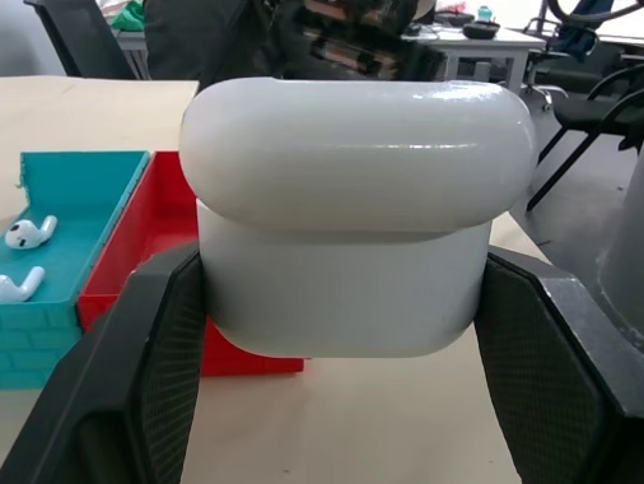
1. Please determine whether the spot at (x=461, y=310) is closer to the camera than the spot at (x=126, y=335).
No
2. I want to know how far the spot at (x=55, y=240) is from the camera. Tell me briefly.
Its depth is about 29 cm.
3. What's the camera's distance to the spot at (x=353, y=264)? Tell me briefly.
It's roughly 8 cm from the lens.
